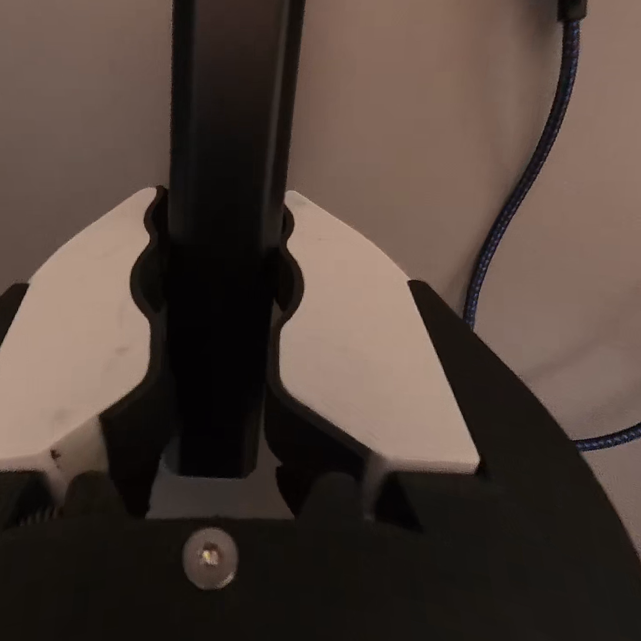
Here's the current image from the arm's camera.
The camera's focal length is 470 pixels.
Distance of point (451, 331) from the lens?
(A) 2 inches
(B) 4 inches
B
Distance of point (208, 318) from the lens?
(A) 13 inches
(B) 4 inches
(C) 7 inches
B
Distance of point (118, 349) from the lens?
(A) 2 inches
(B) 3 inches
B
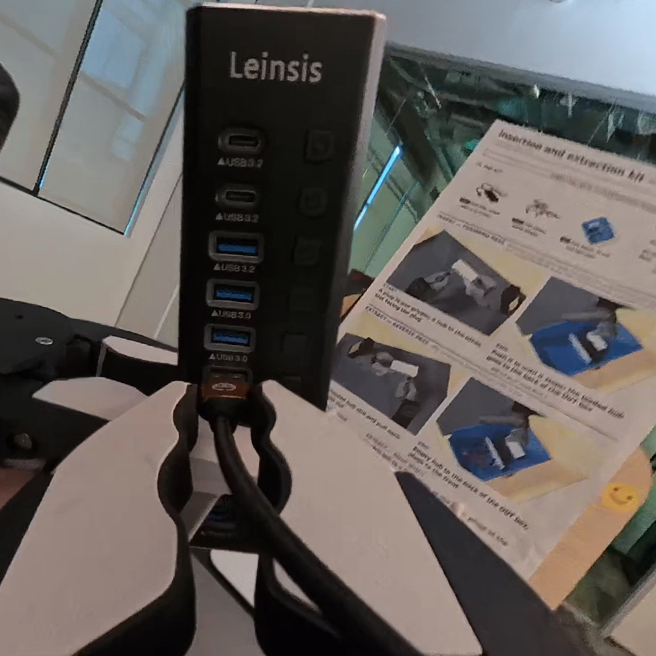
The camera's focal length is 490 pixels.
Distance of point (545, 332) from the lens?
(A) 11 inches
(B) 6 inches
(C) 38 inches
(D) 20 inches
D
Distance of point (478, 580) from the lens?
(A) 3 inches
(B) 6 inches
A
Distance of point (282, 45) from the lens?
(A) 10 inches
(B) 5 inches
B
